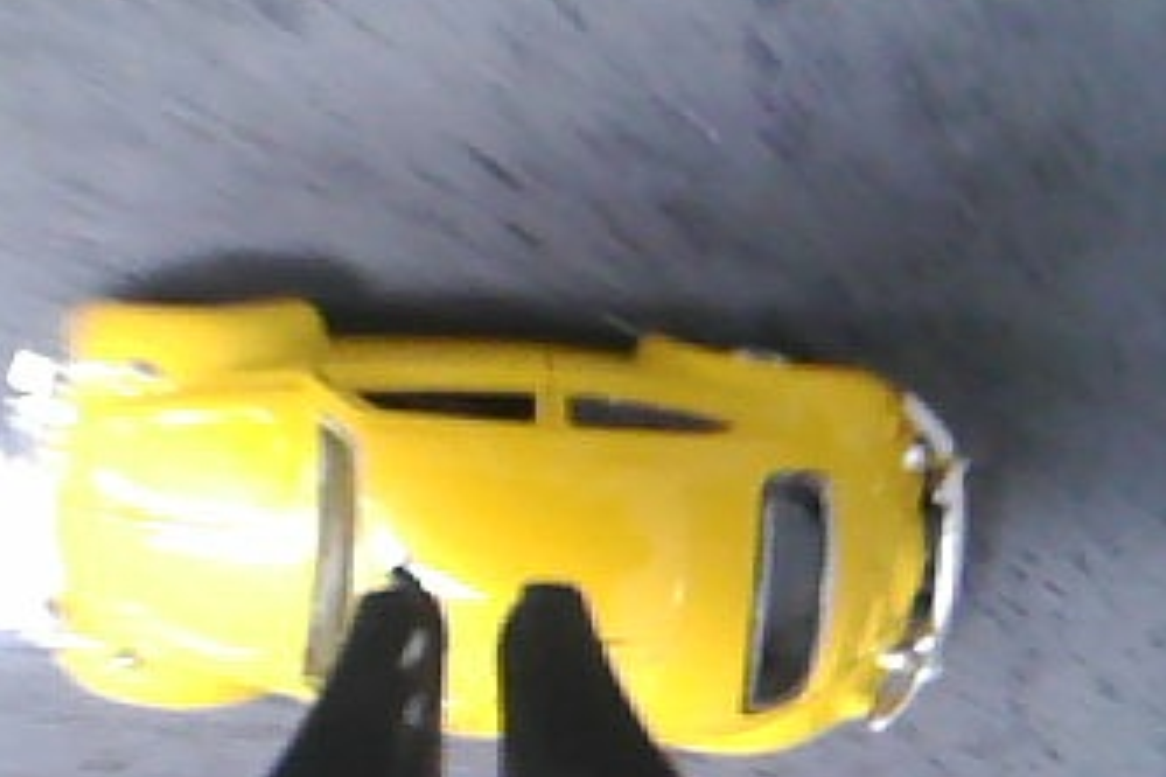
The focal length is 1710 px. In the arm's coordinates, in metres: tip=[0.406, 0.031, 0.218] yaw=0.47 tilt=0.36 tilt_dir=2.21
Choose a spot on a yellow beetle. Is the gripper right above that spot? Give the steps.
Yellow beetle: at (747, 512)
Going straight down, the gripper lands at: (498, 535)
Offset right in the picture ≈ 0.028 m
Offset up in the picture ≈ 0.002 m
Picture right, in the arm's axes = (cos(yaw), sin(yaw)) = (cos(0.47), sin(0.47)) = (0.892, 0.453)
Picture up, in the arm's axes = (-sin(yaw), cos(yaw)) = (-0.453, 0.892)
Move = offset right × picture right + offset up × picture up = 0.028 × (0.892, 0.453) + 0.002 × (-0.453, 0.892) = (0.024, 0.014) m
New position = tip + move = (0.406, 0.031) + (0.024, 0.014) = (0.430, 0.045) m
Distance to move = √(0.024² + 0.014²) = 0.028 m
Lined up (within 0.02 m)? 0.028 ≥ 0.02, so no
